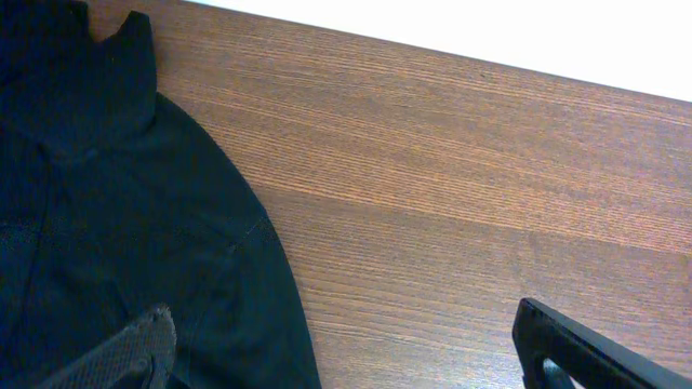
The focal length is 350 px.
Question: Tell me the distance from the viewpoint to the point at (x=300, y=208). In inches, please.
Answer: 11 inches.

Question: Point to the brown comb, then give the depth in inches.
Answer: This photo doesn't show any brown comb.

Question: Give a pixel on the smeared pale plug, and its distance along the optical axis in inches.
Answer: I can't find the smeared pale plug in this picture.

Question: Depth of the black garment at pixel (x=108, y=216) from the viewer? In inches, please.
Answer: 10 inches.

